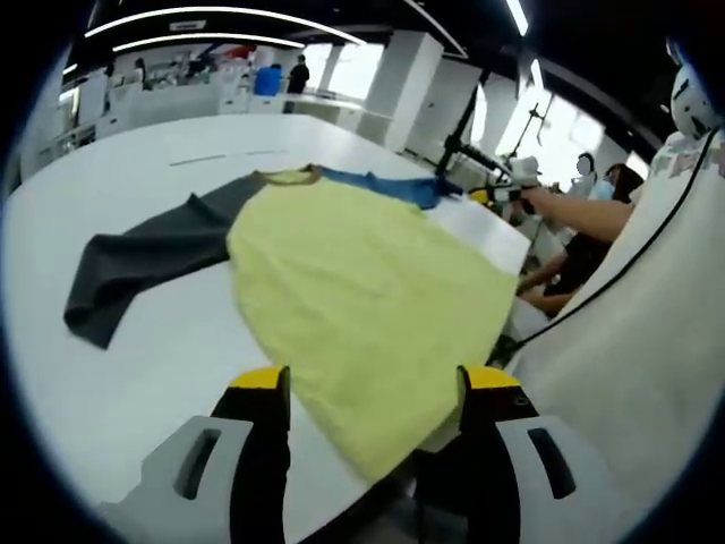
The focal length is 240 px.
camera-to-shirt at pixel (363, 289) distance = 24.4 cm
the spot at pixel (189, 227) depth estimate = 22.2 cm
distance from camera to the spot at pixel (418, 249) = 33.7 cm
